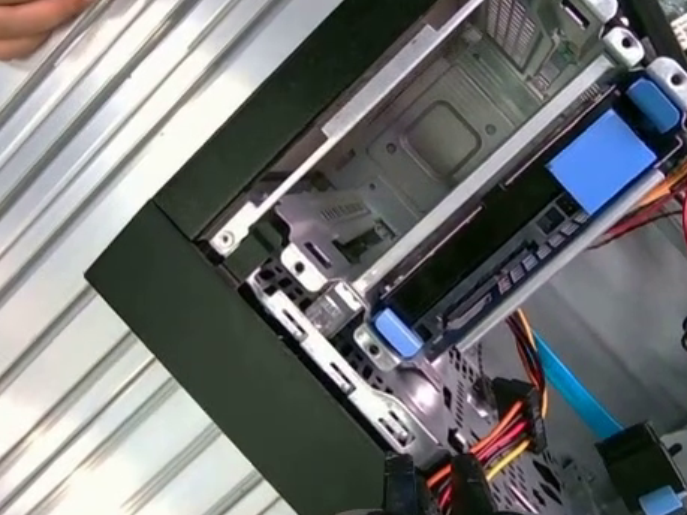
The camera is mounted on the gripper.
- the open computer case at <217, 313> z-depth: 0.19 m
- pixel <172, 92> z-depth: 0.37 m
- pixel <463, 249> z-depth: 0.19 m
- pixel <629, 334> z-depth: 0.33 m
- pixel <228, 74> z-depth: 0.36 m
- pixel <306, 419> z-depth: 0.19 m
